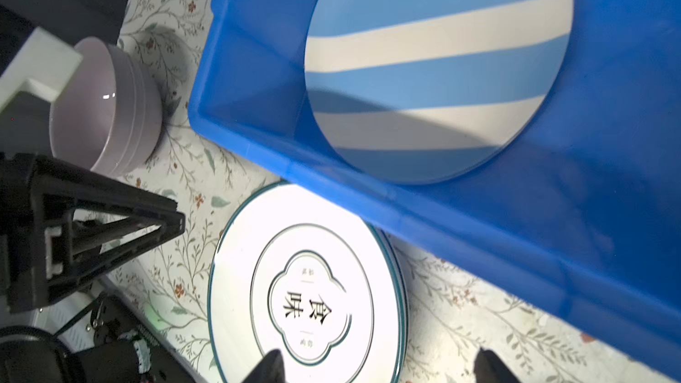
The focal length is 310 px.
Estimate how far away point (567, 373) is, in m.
0.196
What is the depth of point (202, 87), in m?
0.216
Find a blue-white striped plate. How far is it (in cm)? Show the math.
Position in the image: (442, 23)
Endpoints: (305, 54), (563, 54)
Size in pixels = 563 - 305 = 258 px
True size ≈ 20.1 cm
Distance = focal length · true size / size in pixels = 310 · 20.1 / 258 = 24.2 cm
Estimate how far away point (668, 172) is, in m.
0.175
